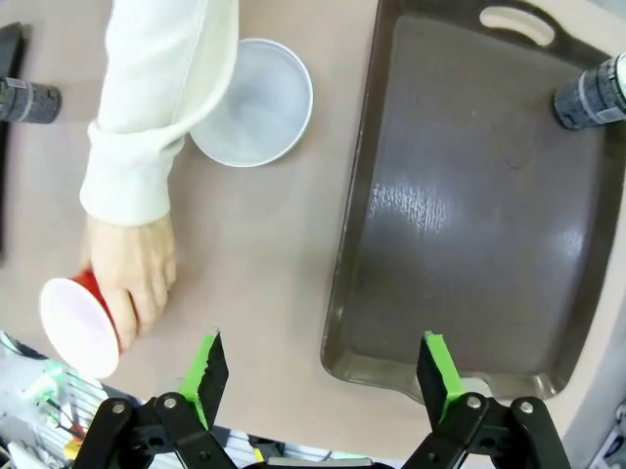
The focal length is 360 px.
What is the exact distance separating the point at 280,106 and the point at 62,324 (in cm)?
30.7

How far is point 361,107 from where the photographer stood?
31.1cm

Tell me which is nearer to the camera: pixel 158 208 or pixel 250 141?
pixel 158 208

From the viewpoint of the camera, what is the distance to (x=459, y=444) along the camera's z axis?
0.239 ft

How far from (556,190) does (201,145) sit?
0.341 m

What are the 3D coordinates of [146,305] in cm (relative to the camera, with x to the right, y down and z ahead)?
(-15.2, 5.6, 28.7)

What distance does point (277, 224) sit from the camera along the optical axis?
0.341 meters

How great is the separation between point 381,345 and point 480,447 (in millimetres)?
269

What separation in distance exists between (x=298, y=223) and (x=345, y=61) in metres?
0.163

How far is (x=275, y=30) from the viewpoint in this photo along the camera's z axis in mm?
307

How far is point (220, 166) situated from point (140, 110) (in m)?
0.129

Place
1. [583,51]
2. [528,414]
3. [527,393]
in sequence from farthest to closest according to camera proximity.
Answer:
[527,393] > [583,51] > [528,414]

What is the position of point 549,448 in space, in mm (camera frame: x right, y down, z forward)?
(58, 52, 65)

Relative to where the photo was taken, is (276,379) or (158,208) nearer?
(158,208)

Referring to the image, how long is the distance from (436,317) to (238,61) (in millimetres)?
312

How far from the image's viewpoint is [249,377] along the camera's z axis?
0.376 m

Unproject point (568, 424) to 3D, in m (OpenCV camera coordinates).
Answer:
(0.334, 0.243, 0.344)

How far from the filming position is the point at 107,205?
0.784 feet

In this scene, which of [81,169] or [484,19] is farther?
[81,169]

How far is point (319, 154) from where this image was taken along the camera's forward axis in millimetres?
324

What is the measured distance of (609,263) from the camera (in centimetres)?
30.5

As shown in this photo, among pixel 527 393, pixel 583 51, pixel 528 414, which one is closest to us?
pixel 528 414

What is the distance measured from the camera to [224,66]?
23.1 centimetres
